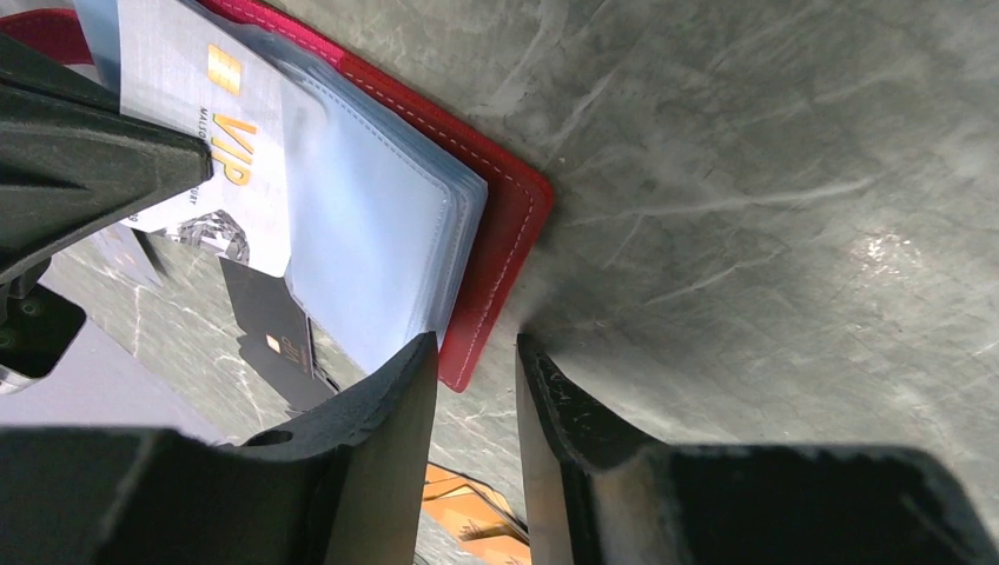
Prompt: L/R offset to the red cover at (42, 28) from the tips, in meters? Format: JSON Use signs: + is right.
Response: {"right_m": -0.141}

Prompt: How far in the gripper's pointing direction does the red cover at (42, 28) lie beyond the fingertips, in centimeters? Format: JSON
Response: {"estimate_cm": 8.4}

